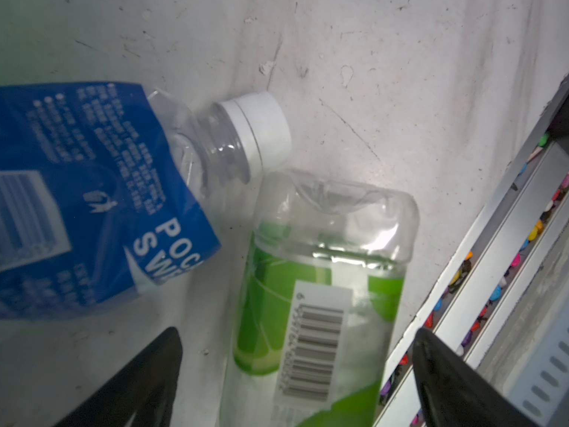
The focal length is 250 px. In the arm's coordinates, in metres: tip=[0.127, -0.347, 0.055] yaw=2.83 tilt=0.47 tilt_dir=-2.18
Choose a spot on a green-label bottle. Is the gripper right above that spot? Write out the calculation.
Green-label bottle: at (320, 289)
Where the gripper would land: (297, 345)
Error right in the picture ~ 0.004 m
Error up in the picture ~ 0.027 m
Picture right, in the arm's axes = (cos(yaw), sin(yaw)) = (cos(2.83), sin(2.83)) = (-0.952, 0.307)
Picture up, in the arm's axes = (-sin(yaw), cos(yaw)) = (-0.307, -0.952)
Move = error right * picture right + error up * picture up = 0.004 * (-0.952, 0.307) + 0.027 * (-0.307, -0.952) = (-0.012, -0.024) m
Target = tip + move = (0.127, -0.347) + (-0.012, -0.024) = (0.115, -0.371) m
Distance to move = sqrt((-0.012)**2 + (-0.024)**2) = 0.027 m
Lined up (within 0.02 m)? 0.027 >= 0.02, so no
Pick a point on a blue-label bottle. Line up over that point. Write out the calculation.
Blue-label bottle: at (64, 197)
Where the gripper would land: (297, 345)
Error right in the picture ~ -0.065 m
Error up in the picture ~ 0.053 m
Picture right, in the arm's axes = (cos(yaw), sin(yaw)) = (cos(2.83), sin(2.83)) = (-0.952, 0.307)
Picture up, in the arm's axes = (-sin(yaw), cos(yaw)) = (-0.307, -0.952)
Move = error right * picture right + error up * picture up = -0.065 * (-0.952, 0.307) + 0.053 * (-0.307, -0.952) = (0.046, -0.070) m
Target = tip + move = (0.127, -0.347) + (0.046, -0.070) = (0.173, -0.417) m
Distance to move = sqrt(0.046**2 + (-0.070)**2) = 0.084 m
Lined up before the move (within 0.02 m)? 0.084 >= 0.02, so no
